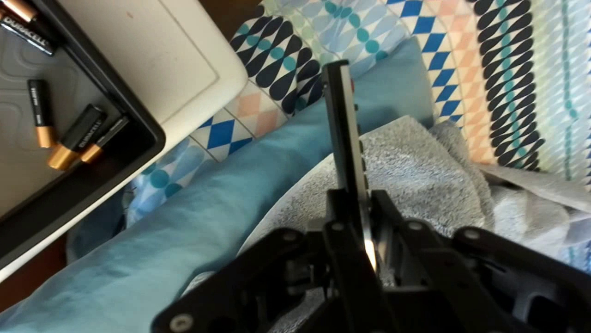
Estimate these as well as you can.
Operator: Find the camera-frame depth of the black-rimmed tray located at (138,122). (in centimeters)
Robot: 21.9 cm
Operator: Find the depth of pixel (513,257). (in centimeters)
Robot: 10.6 cm
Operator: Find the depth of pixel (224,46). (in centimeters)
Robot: 26.2 cm
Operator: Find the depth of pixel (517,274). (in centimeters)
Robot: 10.3 cm
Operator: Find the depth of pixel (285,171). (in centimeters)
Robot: 29.4 cm
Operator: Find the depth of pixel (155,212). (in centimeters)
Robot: 26.9 cm
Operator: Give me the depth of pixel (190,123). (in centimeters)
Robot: 27.3 cm
